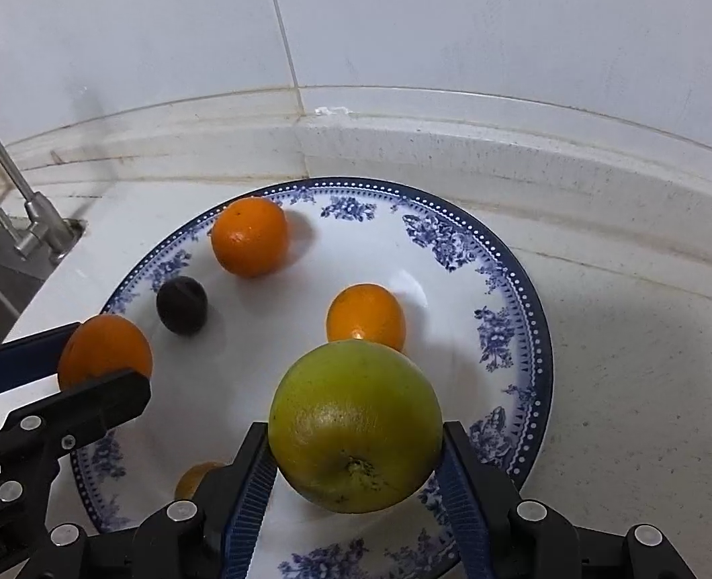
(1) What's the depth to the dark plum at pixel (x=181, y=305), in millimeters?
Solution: It's roughly 182 millimeters from the lens.
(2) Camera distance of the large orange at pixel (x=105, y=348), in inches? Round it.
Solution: Looks like 5 inches.
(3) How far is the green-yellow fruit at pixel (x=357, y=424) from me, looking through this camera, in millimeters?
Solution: 93 millimeters or so.
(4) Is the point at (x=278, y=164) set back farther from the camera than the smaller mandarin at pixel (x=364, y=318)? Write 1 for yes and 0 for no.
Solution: 1
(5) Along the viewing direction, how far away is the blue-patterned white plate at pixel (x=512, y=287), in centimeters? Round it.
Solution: Depth: 17 centimeters.
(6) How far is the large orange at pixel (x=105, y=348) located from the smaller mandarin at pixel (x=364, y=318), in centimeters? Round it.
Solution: Somewhere around 10 centimeters.
